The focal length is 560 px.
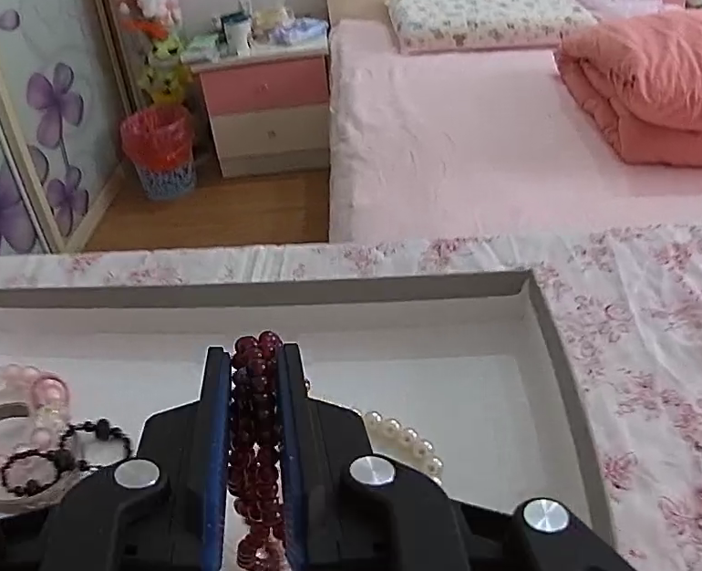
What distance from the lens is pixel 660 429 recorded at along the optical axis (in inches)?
9.11

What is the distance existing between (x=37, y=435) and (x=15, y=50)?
154.9cm

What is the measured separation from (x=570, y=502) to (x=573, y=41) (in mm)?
1299

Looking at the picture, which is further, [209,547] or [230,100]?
[230,100]

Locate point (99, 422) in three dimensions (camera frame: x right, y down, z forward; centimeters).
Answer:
(-11.7, 6.8, 24.5)

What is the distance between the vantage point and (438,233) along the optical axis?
2.945 ft

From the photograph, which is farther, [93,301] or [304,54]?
[304,54]

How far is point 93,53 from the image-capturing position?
1808mm

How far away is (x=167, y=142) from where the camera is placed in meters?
1.79

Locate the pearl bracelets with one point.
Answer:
(405, 441)

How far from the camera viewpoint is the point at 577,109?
1.21 metres

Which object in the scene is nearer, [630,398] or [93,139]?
[630,398]

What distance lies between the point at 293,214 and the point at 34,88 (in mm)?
911

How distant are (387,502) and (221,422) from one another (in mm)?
33

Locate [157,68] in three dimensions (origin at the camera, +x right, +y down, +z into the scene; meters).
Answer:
(-0.687, -0.780, 1.838)

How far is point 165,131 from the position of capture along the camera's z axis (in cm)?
178.4

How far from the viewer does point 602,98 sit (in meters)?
1.16

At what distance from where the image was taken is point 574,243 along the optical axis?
1.141ft
